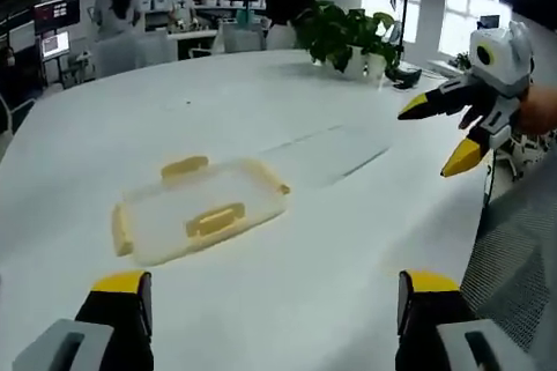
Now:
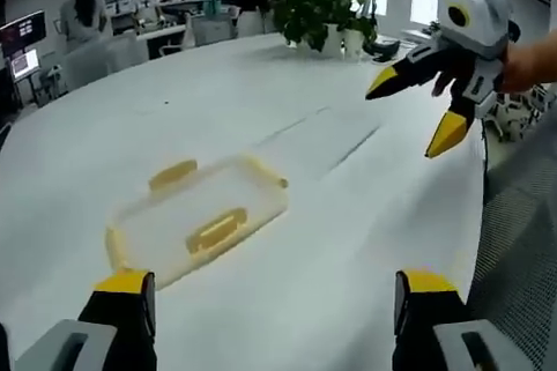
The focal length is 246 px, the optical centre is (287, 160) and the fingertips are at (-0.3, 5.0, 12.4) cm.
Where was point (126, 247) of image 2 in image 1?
[130, 225]
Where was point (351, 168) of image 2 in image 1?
[355, 183]
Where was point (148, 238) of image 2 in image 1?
[152, 219]
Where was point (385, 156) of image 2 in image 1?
[389, 177]
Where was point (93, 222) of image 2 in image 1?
[101, 200]
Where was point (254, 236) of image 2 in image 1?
[251, 230]
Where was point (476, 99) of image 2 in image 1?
[492, 131]
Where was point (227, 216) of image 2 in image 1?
[226, 208]
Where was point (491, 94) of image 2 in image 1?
[506, 127]
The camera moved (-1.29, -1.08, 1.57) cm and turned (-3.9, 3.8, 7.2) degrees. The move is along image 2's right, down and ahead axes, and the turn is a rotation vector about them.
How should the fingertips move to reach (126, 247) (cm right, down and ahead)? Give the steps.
In image 1: (130, 225)
Lens distortion: too large to triangulate
Depth by eye ≈ 19.3 cm
Right of the camera ≈ -15.9 cm
Down from the camera ≈ 8.7 cm
From the fingertips = (right, down, depth) - fingertips = (-15.9, 8.7, 19.3) - (-0.3, 5.0, 12.4) = (-15.6, 3.7, 6.9) cm
Would the fingertips close on that exact spot? no
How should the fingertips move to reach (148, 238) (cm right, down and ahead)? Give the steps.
In image 1: (152, 219)
Lens distortion: large, but it mostly cancels out here
With the camera's turn undone = (152, 219) rotated by (3.9, -3.8, -7.2) degrees = (140, 221)
Shift in y = 221 - 238 = -17 px
Pixels from centre = 221 - 160 = 61 px
Depth = (focal length × move down - pixels from centre × move ahead) / shift = (246 × (-1.08) - 61 × 1.57) / (-17) = (-265.68 - 95.77) / (-17) = -361.45 / (-17) = 21.3 cm
Right of the camera ≈ -14.2 cm
Down from the camera ≈ 8.0 cm
From the fingertips = (right, down, depth) - fingertips = (-14.2, 8.0, 21.3) - (-0.3, 5.0, 12.4) = (-13.9, 3.0, 8.9) cm
Would the fingertips close on that exact spot? no
